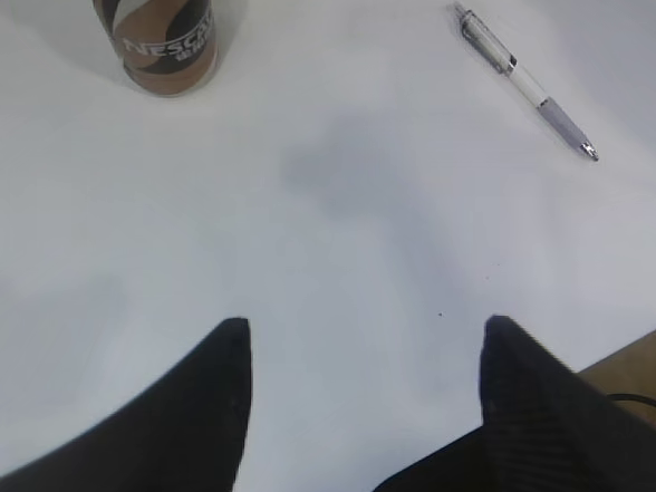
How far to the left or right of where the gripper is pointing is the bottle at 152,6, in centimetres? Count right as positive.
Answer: -9.9
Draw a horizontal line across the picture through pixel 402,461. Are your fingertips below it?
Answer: nope
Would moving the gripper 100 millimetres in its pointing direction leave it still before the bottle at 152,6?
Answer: yep
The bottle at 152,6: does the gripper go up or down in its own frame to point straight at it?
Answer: up
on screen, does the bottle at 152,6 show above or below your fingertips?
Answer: above
